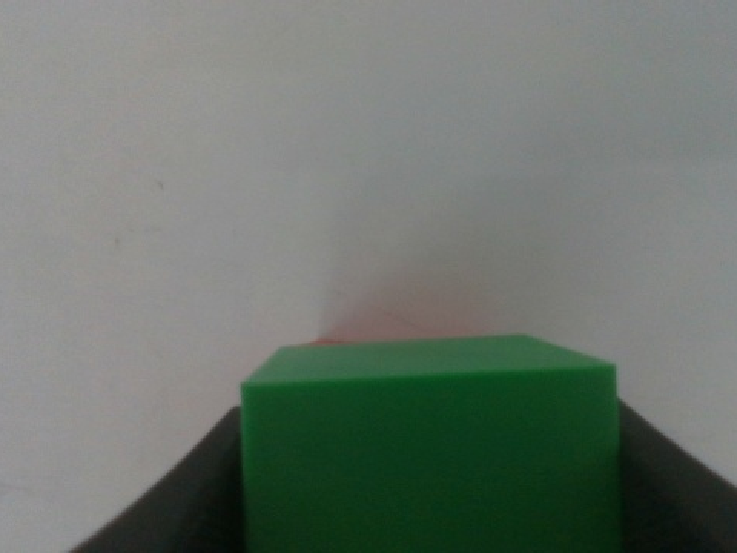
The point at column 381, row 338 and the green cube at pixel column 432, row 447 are 9.9 cm apart.
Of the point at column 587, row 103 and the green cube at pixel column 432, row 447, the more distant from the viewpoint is the point at column 587, row 103.
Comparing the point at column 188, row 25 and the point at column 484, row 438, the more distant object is the point at column 188, row 25.
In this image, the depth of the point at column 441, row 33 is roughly 20.2 cm.
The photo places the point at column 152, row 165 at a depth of 20.0 cm.
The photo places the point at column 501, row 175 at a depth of 19.8 cm.
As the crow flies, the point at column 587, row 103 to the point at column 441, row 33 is 4.8 cm.
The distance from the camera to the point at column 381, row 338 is 19.5 cm.
